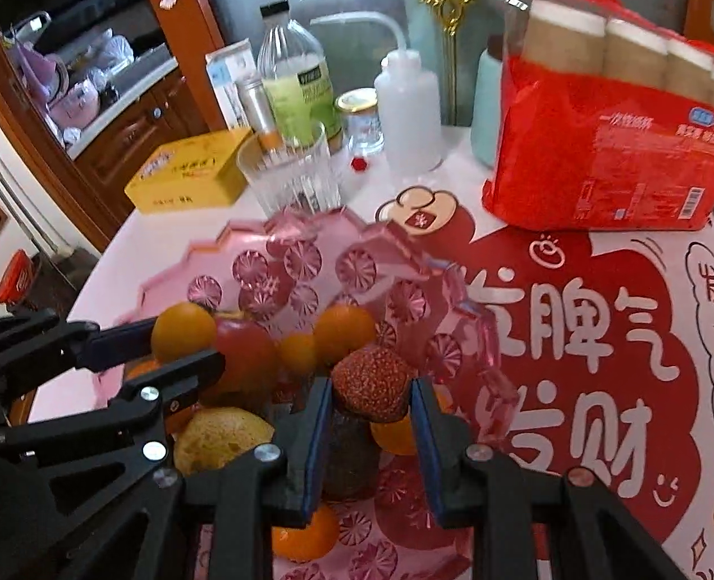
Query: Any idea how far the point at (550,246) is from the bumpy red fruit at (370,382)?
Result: 236 mm.
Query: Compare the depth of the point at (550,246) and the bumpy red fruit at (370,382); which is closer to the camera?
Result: The bumpy red fruit at (370,382).
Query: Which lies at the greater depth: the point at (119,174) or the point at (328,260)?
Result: The point at (119,174).
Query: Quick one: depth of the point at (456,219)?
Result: 300 mm.
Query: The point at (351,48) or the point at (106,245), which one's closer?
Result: The point at (351,48).
